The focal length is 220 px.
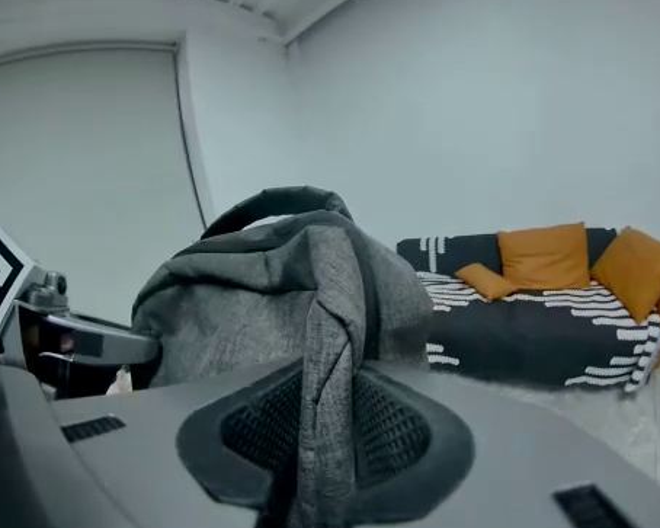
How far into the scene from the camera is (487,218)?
1512 millimetres

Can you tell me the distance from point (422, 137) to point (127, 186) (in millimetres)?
2341

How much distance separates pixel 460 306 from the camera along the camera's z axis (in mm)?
1233

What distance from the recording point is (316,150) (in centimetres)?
228.3

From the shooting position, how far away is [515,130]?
1166 millimetres

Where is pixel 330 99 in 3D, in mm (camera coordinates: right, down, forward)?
(10, -1707, 1957)

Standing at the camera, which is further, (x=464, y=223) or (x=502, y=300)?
(x=464, y=223)

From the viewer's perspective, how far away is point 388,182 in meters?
1.928

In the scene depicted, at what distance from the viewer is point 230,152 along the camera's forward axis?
5.106ft

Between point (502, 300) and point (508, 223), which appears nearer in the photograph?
point (502, 300)

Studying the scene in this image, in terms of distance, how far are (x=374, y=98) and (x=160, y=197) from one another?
79.54 inches

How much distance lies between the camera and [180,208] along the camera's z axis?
152.7 centimetres

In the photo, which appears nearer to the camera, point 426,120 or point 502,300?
point 502,300

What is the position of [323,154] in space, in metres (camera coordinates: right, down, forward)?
(-0.071, -1.192, 2.249)

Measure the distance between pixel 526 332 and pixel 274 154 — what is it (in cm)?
226.4

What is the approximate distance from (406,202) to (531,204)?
1.028 meters

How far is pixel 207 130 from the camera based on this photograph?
1.392 metres
